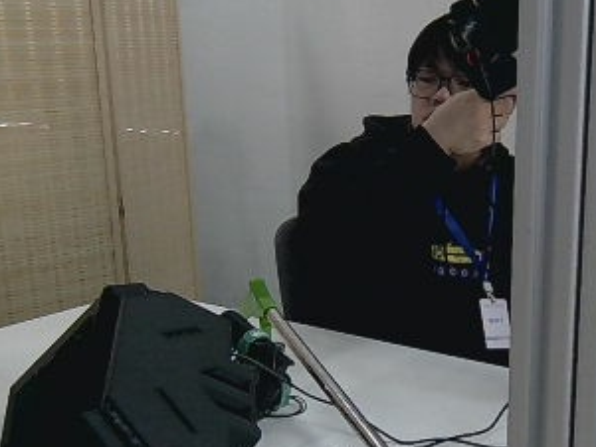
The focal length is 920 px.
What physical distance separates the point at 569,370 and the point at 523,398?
0.027m

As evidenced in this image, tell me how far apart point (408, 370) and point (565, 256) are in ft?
2.928

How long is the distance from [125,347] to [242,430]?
131 mm

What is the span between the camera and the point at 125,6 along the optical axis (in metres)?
2.372

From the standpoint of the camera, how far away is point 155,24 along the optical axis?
2.475 m

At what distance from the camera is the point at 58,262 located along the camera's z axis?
2263 millimetres

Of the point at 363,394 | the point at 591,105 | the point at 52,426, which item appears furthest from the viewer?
the point at 363,394

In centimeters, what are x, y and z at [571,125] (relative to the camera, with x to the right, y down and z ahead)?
(10.9, -3.9, 36.3)

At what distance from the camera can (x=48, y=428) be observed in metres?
0.842

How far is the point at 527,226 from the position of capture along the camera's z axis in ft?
1.253

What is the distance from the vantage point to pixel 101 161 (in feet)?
7.661

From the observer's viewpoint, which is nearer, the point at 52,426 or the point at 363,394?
the point at 52,426

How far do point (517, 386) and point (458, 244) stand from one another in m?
0.954

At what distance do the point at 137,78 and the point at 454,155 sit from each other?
4.252 ft

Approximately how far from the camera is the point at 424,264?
1.363 metres

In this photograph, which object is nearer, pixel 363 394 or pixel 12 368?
pixel 363 394

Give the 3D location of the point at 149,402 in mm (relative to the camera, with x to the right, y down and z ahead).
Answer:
(-129, 156, 801)

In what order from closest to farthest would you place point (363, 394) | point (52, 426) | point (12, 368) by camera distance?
point (52, 426) → point (363, 394) → point (12, 368)

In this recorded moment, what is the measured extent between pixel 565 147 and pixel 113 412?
51.7 centimetres

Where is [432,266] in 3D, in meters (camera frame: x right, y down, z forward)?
(0.201, 0.063, 1.357)

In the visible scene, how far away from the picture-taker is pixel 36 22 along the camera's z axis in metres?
2.165

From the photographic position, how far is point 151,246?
8.207 feet
